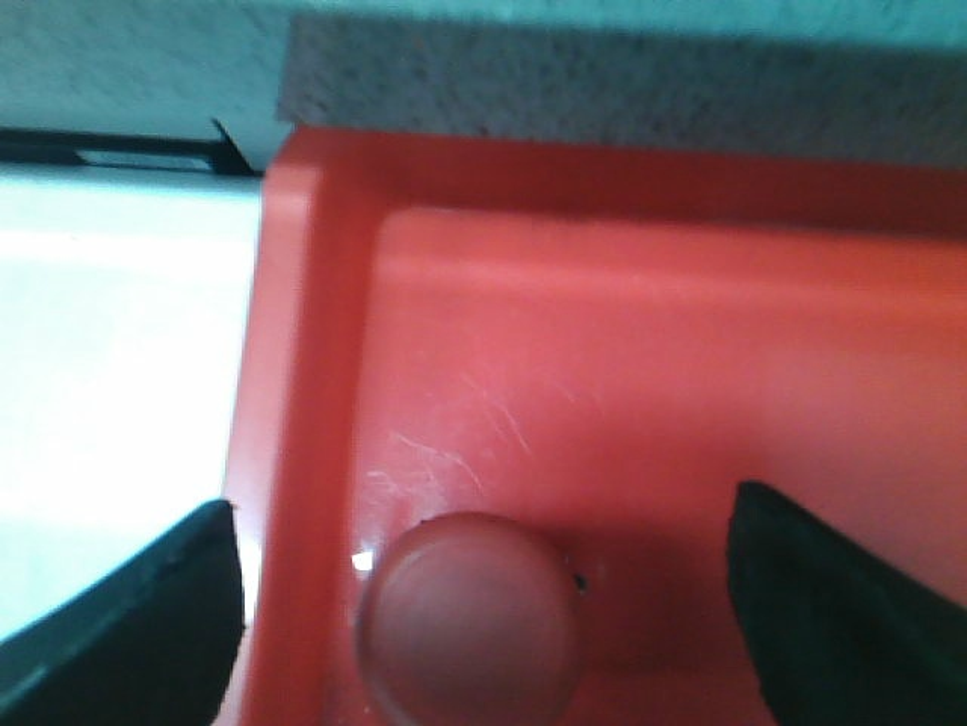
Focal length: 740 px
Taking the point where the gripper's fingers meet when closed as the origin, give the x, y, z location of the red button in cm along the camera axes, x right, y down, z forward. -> (-0.4, 1.2, 0.4)
